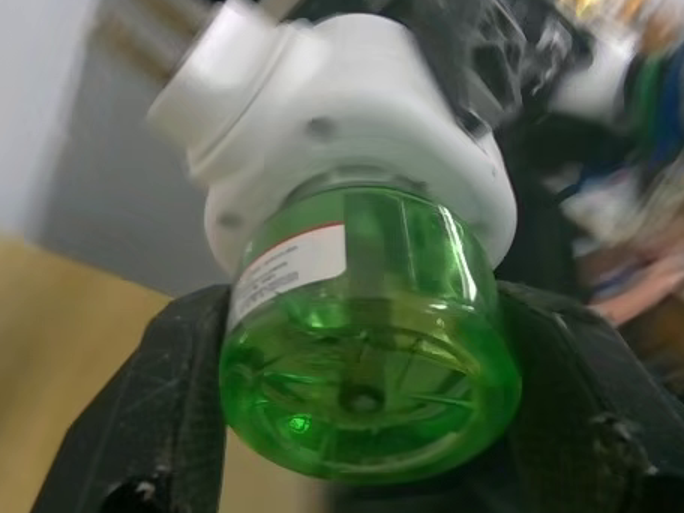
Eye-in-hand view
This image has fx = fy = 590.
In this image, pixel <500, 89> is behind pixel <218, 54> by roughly 3cm.
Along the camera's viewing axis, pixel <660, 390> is 7cm out.
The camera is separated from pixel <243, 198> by 10cm.
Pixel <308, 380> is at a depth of 8cm.
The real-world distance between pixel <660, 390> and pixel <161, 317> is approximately 6cm.
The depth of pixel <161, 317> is 8cm.
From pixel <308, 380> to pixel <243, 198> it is 4cm.
